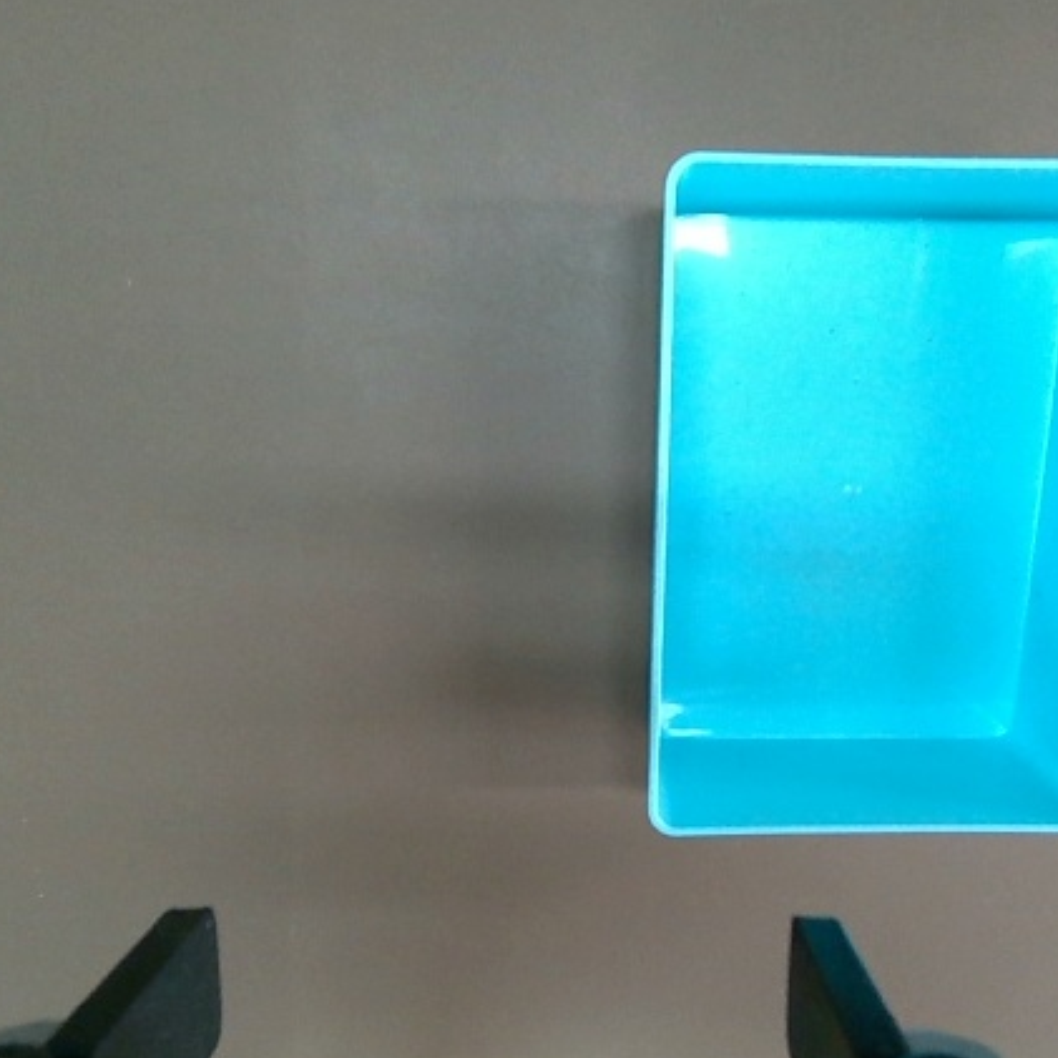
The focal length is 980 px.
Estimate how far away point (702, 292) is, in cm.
52.0
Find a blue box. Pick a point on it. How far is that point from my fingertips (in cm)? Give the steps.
Where the fingertips would meet: at (512, 941), depth ≈ 16.4 cm
Blue box: at (926, 358), depth ≈ 53.0 cm
Ahead = object depth - fingertip depth = 53.0 - 16.4 = 36.6 cm
Right of the fingertips ≈ 20.2 cm
Down from the fingertips ≈ -18.5 cm
Distance = √(ahead² + right² + down²) = √(36.6² + 20.2² + (-18.5)²) = 45.7 cm
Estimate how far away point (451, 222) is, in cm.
51.0
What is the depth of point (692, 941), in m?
0.61
